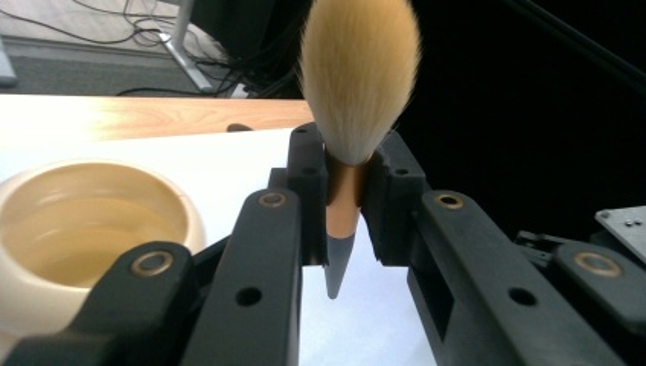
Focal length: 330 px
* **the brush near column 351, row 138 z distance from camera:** 3.4 in
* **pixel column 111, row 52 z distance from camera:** 62.3 in
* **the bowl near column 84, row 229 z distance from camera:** 7.9 in
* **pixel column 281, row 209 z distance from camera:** 3.0 in
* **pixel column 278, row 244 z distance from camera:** 2.6 in
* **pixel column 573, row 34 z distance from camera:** 37.8 in
